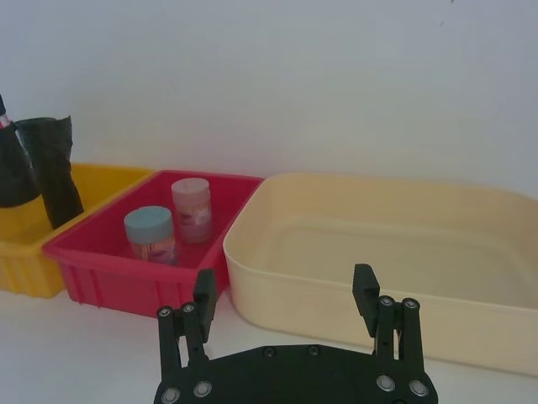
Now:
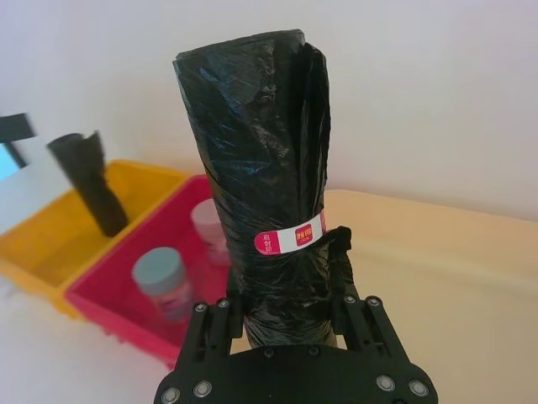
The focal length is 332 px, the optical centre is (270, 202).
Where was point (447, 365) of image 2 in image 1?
[388, 286]
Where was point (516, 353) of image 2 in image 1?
[432, 270]
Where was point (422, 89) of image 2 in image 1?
[336, 83]
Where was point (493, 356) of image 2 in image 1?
[418, 275]
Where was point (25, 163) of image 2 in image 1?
out of view
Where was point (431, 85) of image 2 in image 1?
[343, 80]
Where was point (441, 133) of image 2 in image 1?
[352, 118]
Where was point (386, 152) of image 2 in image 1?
[311, 140]
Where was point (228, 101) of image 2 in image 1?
moved
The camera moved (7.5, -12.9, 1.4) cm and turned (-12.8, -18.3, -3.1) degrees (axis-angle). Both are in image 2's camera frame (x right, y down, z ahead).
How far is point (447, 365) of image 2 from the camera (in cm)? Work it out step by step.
Same point in image 1: (388, 286)
Lens distortion: small
With the camera's turn undone = (388, 286) rotated by (12.8, 18.3, 3.1) degrees = (517, 228)
Parallax in y = 228 - 365 = -137 px
Pixels from centre = 228 - 202 = 26 px
Depth = (focal length * move down - pixels from centre * move ahead) / parallax = (332 * (-12.9) - 26 * 1.4) / (-137) = (-4282.8 - 36.4) / (-137) = -4319.2 / (-137) = 31.5 cm
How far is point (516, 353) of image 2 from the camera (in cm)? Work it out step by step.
Same point in image 1: (432, 270)
Lens distortion: small
With the camera's turn undone = (432, 270) rotated by (12.8, 18.3, 3.1) degrees = (583, 215)
Parallax in y = 215 - 353 = -138 px
Pixels from centre = 215 - 202 = 13 px
Depth = (focal length * move down - pixels from centre * move ahead) / parallax = (332 * (-12.9) - 13 * 1.4) / (-138) = (-4282.8 - 18.2) / (-138) = -4301 / (-138) = 31.2 cm
